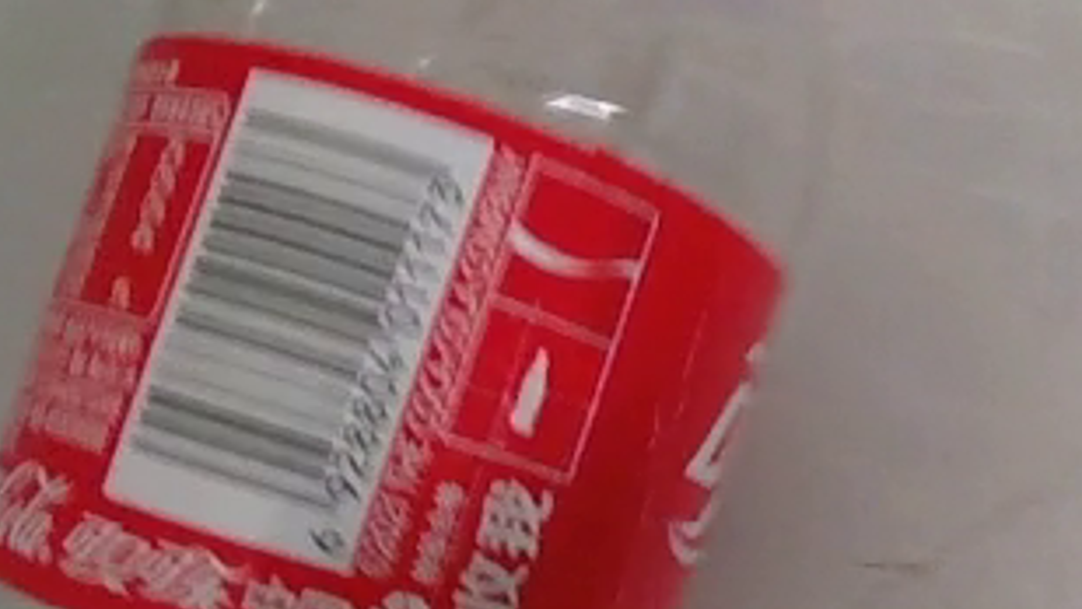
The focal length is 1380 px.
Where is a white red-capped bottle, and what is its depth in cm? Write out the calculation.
Pixel: (351, 502)
Edges: (52, 302), (704, 528)
Size in pixels = √((704 - 52)² + (528 - 302)²) = 690 px
True size ≈ 5.6 cm
Distance = focal length · true size / size in pixels = 1380 · 5.6 / 690 = 11.2 cm
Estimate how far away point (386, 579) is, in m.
0.104
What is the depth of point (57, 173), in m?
0.161
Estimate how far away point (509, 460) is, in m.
0.105
